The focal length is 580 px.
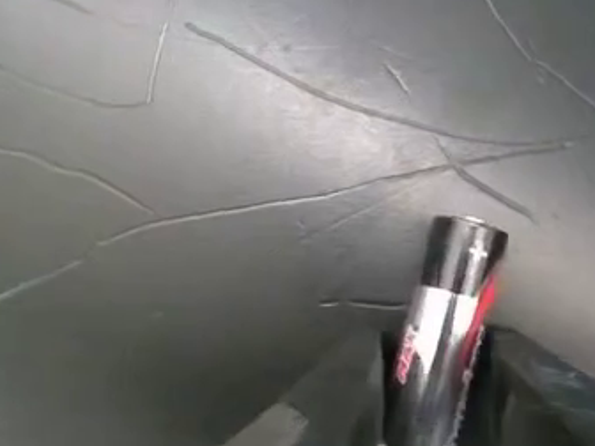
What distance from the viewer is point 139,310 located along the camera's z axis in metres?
0.110

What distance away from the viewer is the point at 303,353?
0.105m

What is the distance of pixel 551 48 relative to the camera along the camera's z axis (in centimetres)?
10.6

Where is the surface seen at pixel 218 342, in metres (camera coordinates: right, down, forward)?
(-0.014, 0.022, 0.107)

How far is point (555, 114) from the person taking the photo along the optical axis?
0.104 meters

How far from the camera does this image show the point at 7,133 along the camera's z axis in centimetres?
11.9

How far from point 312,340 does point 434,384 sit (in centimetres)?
2.4

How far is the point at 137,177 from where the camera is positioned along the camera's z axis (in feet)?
0.372

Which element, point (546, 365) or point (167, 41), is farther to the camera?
point (167, 41)

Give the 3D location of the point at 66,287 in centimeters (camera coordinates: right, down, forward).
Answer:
(-4.2, 1.2, 11.3)

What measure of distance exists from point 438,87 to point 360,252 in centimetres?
3.4

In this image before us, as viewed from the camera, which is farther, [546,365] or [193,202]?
[193,202]

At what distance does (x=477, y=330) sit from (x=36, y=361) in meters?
0.082

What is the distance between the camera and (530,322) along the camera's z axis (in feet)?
0.327

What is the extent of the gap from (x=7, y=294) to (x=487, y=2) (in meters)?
0.106

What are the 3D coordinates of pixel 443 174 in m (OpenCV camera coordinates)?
(0.027, -0.009, 0.105)

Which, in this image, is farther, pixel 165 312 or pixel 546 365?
pixel 165 312

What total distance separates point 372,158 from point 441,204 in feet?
0.051

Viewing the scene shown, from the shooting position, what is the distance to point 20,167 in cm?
11.8

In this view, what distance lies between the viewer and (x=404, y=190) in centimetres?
10.6
